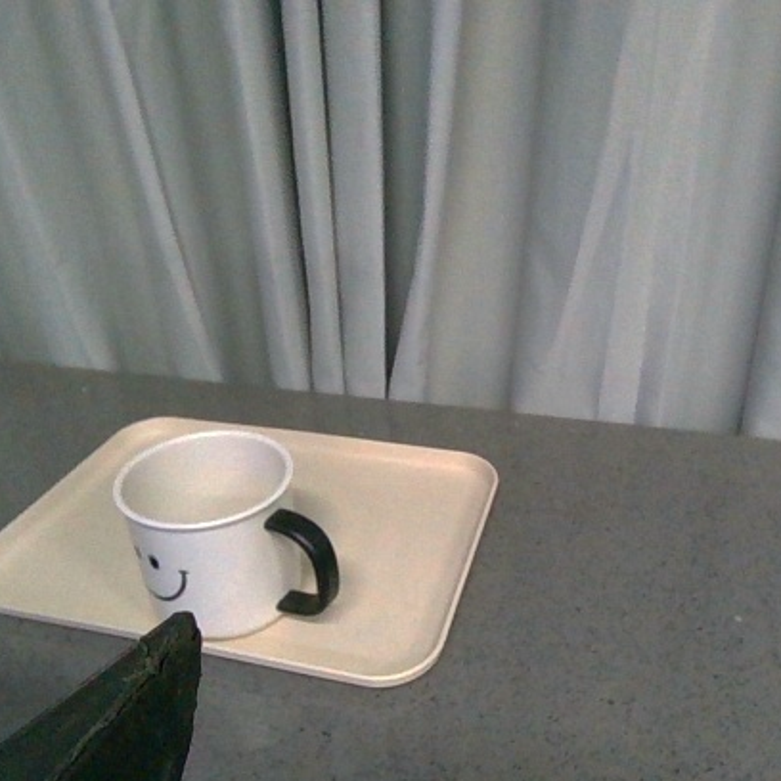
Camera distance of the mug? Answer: About 45.2 cm.
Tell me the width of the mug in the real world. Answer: About 8.5 cm.
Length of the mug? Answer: About 12.1 cm.
